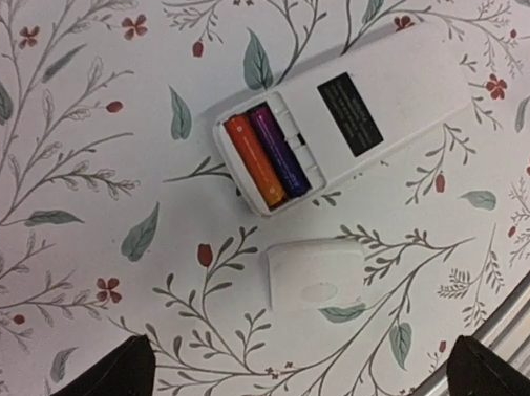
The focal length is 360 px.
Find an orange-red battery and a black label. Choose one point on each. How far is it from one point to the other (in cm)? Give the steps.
Orange-red battery: pixel (238, 129), depth ≈ 15.6 cm
Black label: pixel (339, 92), depth ≈ 16.1 cm
Offset in the image plane ≈ 4.9 cm
Depth offset = 16.1 - 15.6 = 0.5 cm
Distance = √(offset in the image plane² + depth offset²) = √(4.9² + 0.5²) = 4.9 cm
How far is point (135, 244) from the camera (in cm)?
15.9
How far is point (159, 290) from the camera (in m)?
0.16
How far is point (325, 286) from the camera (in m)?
0.18
